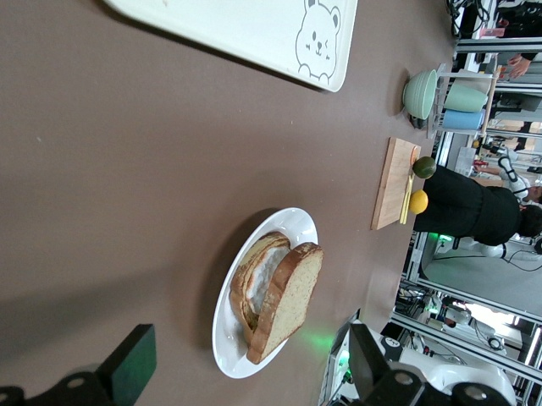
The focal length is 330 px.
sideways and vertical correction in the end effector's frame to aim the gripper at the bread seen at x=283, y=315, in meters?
Right by 0.021 m, down by 0.084 m.
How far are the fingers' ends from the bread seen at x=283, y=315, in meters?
0.230 m.
